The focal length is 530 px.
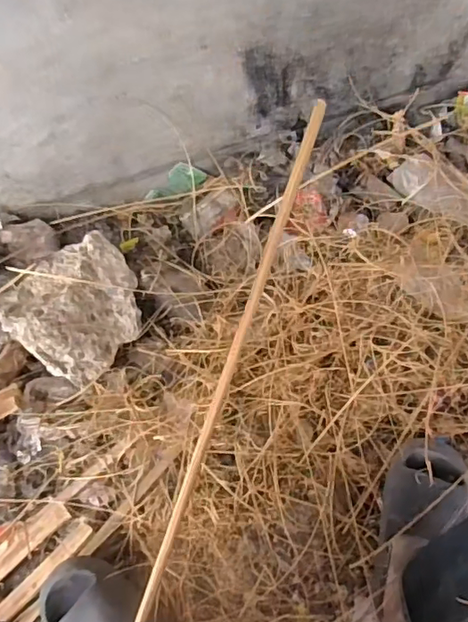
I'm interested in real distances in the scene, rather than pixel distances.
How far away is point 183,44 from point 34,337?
0.507m

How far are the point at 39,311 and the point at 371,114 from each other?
0.712m

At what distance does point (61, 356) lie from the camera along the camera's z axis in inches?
33.87

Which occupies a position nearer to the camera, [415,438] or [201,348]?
[415,438]

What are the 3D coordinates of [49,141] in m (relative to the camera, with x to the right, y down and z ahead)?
(-0.301, -0.274, 0.932)

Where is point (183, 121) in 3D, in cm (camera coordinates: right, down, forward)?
(-8.5, -32.5, 96.6)

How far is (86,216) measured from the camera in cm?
105.2

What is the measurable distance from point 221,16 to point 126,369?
22.11 inches

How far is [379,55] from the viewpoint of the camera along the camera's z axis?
0.980 metres

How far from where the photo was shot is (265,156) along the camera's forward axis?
104.5cm

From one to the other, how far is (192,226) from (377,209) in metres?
0.356

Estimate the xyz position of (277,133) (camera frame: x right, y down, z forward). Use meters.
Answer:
(0.087, -0.340, 1.057)

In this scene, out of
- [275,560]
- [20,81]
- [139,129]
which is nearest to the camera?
[275,560]

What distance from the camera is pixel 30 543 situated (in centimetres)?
75.8

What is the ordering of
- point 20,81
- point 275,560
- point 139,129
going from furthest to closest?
point 139,129, point 20,81, point 275,560

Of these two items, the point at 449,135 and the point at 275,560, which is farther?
the point at 449,135

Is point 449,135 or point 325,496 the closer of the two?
point 325,496

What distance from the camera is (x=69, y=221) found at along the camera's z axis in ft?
3.425

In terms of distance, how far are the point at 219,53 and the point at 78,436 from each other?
647 mm

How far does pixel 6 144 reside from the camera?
91.2 centimetres

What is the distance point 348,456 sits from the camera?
0.779 meters

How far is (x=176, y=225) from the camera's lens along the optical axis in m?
1.045

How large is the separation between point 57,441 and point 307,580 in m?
0.445
